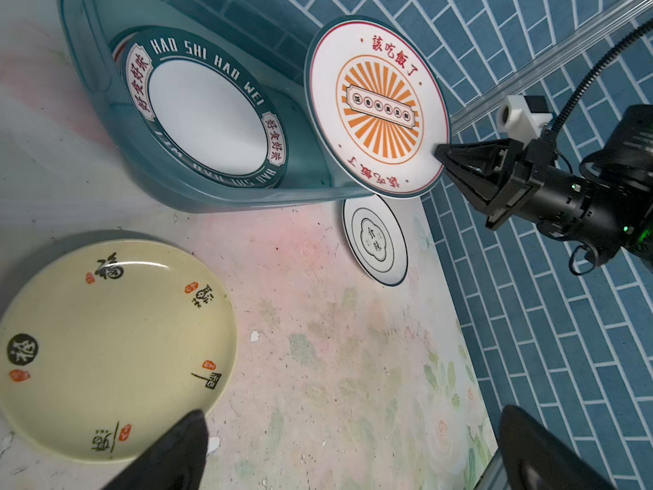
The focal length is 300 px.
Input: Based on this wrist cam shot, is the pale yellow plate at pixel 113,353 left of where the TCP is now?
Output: yep
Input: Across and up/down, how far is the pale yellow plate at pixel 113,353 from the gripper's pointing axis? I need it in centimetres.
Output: 18.1 centimeters to the left / 8.2 centimeters down
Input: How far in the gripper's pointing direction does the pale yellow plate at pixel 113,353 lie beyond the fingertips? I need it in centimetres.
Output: 10.2 centimeters
